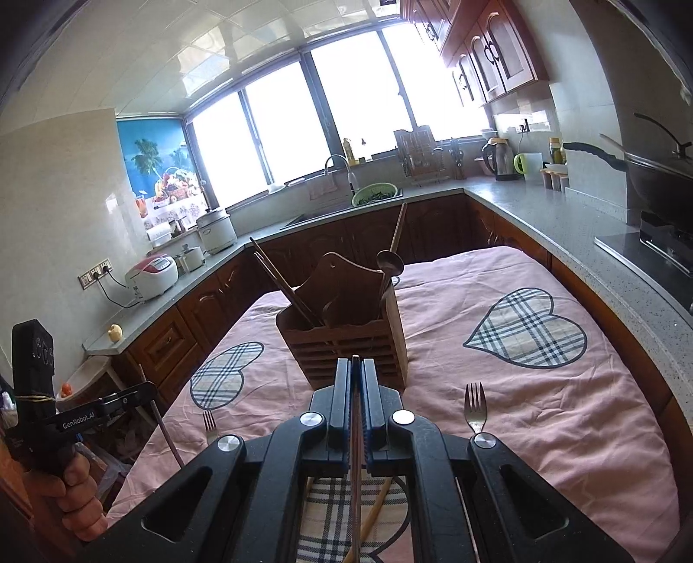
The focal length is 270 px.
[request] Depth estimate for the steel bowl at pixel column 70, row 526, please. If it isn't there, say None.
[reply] None
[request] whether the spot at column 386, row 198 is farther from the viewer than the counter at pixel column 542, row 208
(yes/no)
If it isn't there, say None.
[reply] Yes
